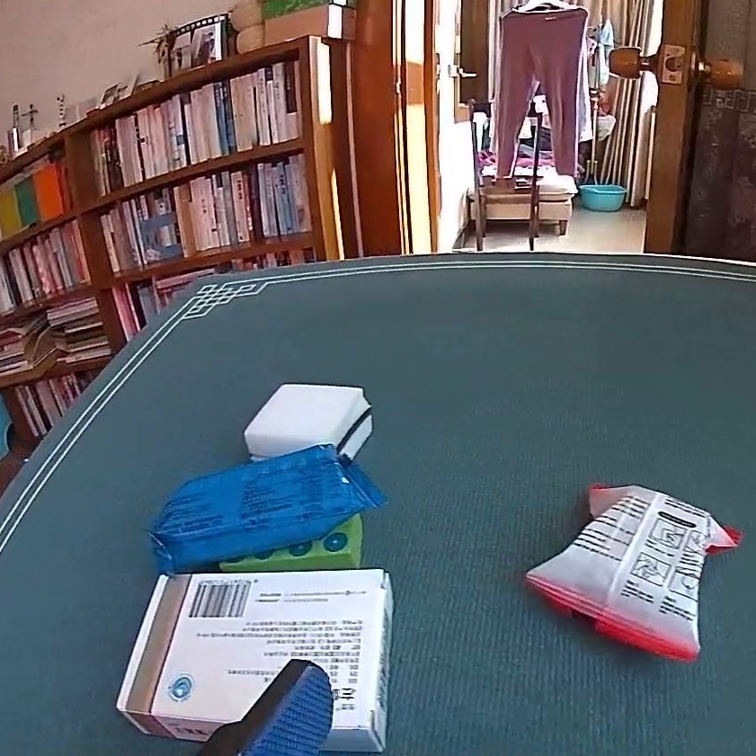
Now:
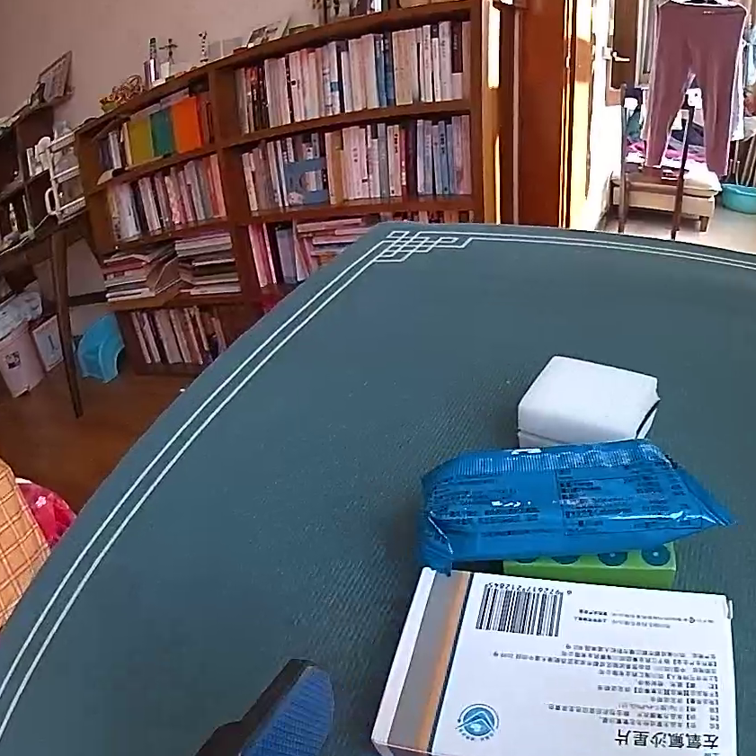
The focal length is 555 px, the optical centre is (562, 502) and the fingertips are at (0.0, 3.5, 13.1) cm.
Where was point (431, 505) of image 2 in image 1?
[157, 524]
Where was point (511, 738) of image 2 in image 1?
[199, 698]
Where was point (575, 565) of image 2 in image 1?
[270, 559]
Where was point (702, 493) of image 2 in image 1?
[365, 482]
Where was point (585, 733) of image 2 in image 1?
[251, 690]
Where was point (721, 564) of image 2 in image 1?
[423, 542]
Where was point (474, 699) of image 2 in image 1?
[180, 671]
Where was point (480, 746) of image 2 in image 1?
[180, 706]
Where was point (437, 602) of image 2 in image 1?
[165, 600]
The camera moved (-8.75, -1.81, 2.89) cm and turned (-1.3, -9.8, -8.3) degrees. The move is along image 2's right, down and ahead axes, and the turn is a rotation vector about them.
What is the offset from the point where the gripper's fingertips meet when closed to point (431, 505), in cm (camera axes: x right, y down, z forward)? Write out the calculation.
Same point in image 1: (157, 524)
Lens distortion: too large to triangulate
Depth: about 17.7 cm
Right of the camera = (x - centre x) * depth / focal length = (431 - 562) * 17.7 / 555 = -4.2 cm
Down from the camera = (y - centre y) * depth / focal length = (505 - 502) * 17.7 / 555 = 0.1 cm
Offset = (right, down, depth) - fingertips = (-4.2, 0.1, 17.7) - (0.0, 3.5, 13.1) = (-4.2, -3.4, 4.6) cm
Between the fingers? no
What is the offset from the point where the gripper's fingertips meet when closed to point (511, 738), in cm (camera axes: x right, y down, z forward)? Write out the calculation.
Same point in image 1: (199, 698)
Lens distortion: too large to triangulate
Depth: about 13.9 cm
Right of the camera: about -1.4 cm
Down from the camera: about 6.3 cm
Offset = (right, down, depth) - fingertips = (-1.4, 6.3, 13.9) - (0.0, 3.5, 13.1) = (-1.4, 2.8, 0.8) cm
Between the fingers? no
